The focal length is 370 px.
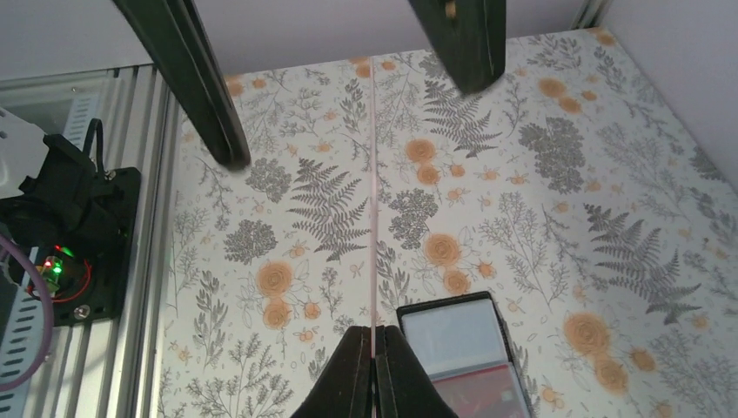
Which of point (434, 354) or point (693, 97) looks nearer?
point (434, 354)

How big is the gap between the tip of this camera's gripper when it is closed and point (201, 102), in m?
0.070

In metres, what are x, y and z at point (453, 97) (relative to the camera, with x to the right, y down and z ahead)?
(0.124, -0.172, 0.556)

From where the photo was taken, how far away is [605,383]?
0.365 metres

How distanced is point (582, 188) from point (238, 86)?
0.513 metres

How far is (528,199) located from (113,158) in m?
0.555

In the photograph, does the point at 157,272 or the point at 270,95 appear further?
the point at 270,95

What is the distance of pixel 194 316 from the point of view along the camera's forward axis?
15.91 inches

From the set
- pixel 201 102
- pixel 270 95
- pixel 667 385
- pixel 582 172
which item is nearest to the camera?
pixel 201 102

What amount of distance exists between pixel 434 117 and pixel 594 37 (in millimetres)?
332

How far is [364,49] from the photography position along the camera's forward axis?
629mm

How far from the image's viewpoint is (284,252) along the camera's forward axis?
0.439 m

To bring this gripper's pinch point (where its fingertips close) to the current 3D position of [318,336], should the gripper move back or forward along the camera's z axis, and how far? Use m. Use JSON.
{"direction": "forward", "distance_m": 0.296}

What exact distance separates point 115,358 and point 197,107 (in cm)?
42.1

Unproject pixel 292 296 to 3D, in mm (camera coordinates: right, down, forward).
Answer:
(-86, 93, 413)

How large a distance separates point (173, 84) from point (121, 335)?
1.389 ft

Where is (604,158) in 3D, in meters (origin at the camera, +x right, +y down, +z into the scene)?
(0.313, -0.072, 0.497)

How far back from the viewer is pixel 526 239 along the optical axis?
441 millimetres

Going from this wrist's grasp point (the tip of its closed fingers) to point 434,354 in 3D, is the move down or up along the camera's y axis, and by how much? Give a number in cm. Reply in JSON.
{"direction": "down", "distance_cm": 10.7}

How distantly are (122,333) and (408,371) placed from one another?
43.7cm

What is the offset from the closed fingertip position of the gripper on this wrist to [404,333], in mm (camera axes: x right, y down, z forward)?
(33, 90, 288)

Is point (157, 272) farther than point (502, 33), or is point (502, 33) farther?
point (157, 272)

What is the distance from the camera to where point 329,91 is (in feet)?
1.855

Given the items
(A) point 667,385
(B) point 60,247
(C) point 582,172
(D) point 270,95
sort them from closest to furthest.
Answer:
(A) point 667,385
(B) point 60,247
(C) point 582,172
(D) point 270,95

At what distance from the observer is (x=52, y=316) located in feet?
1.185

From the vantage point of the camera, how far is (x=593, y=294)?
1.337ft

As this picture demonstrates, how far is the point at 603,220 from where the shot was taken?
0.452m
